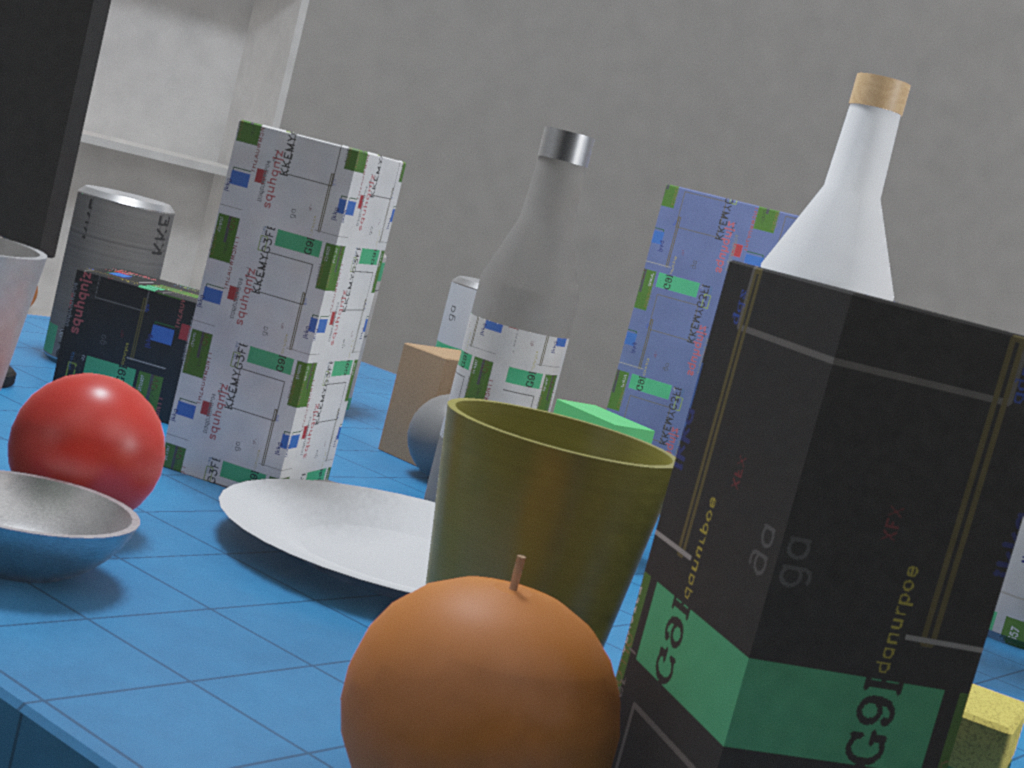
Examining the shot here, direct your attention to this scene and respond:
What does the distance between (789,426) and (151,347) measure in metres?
0.595

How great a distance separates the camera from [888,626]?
41.4cm

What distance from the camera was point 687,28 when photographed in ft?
13.649

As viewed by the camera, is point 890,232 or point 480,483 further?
point 890,232

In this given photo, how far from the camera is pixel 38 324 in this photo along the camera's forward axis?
1.173 meters

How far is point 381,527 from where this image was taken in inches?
30.90

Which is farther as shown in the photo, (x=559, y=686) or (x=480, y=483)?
(x=480, y=483)

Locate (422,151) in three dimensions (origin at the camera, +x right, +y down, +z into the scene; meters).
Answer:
(-0.229, -0.595, 3.857)

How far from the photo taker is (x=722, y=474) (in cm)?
43.9

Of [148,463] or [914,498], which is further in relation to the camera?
[148,463]

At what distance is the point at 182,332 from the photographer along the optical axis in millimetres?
918

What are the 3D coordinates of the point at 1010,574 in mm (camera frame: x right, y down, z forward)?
(302, 115, 913)

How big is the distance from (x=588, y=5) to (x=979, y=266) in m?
1.728

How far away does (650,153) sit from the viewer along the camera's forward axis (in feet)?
13.766

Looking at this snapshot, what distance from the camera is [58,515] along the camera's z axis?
2.032 ft

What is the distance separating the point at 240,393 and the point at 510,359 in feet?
0.522

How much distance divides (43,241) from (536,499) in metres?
0.297
